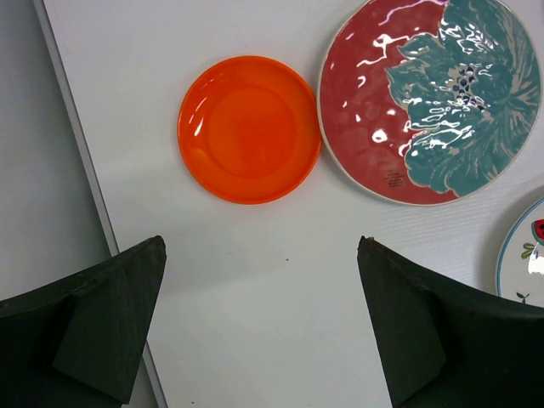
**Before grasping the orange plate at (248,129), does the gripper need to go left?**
yes

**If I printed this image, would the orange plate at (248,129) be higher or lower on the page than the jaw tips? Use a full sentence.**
In the image, the orange plate at (248,129) appears higher than the jaw tips.

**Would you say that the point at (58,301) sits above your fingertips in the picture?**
No.

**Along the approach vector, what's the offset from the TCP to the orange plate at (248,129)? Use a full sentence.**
The forward distance from the fingertips along the tool axis to the orange plate at (248,129) is 206 mm.

